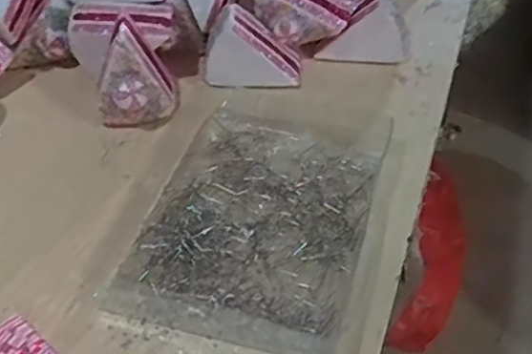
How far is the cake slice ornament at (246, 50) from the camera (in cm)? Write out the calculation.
Opposite edges: (204, 57), (301, 57)
Real span ≈ 9.0 cm
Apparent span = 301 − 204 = 97 px
Focal length ≈ 630 px
Distance = focal length × real span / apparent span = 630 × 9.0 / 97 = 58.5 cm
